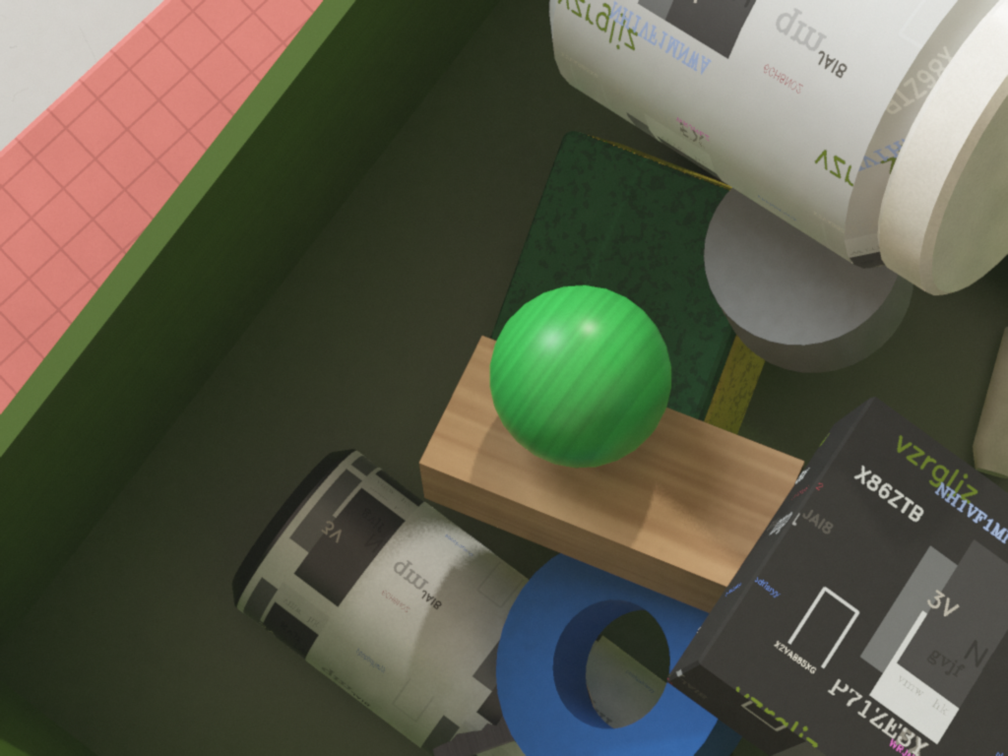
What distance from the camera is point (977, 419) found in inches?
31.33

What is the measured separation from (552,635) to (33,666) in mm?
163

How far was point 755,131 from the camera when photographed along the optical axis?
63.5 cm

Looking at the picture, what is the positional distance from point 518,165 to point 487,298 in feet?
0.128

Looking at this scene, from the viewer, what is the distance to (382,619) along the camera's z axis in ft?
2.416

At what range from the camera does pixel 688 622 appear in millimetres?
692

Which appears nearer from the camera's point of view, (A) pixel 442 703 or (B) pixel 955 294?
(A) pixel 442 703

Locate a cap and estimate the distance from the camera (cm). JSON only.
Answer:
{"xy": [797, 291], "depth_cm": 69.2}

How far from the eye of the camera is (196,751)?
78.4cm

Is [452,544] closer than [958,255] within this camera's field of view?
No

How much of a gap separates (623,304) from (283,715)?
19.0 centimetres

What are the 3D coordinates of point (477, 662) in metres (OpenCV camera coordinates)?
(-0.007, 0.074, 0.734)

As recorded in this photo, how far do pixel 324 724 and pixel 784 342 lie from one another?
18.5 cm

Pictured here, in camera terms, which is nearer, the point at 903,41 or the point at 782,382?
the point at 903,41

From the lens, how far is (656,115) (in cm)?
65.7

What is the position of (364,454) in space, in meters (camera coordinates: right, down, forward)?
(-0.039, 0.021, 0.794)

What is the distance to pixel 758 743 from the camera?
0.655 metres

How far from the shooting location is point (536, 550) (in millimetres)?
791

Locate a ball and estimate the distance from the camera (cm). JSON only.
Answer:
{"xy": [580, 376], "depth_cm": 64.7}
